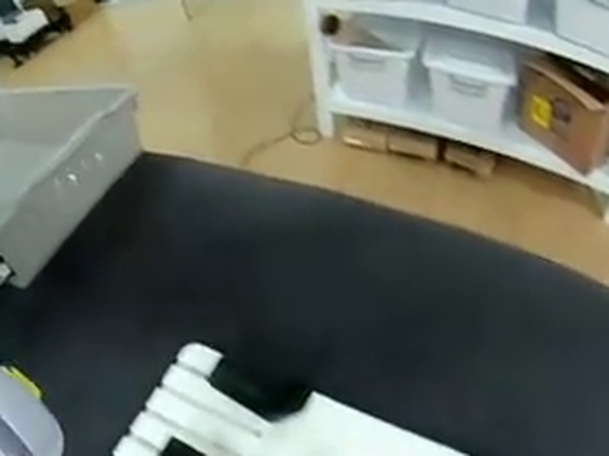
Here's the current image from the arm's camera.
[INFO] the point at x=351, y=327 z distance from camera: 0.32 m
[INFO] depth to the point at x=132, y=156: 0.48 m
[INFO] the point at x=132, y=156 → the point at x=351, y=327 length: 0.31 m
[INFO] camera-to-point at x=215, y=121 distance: 1.97 m
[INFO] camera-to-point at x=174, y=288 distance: 0.35 m
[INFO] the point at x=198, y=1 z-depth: 3.30 m
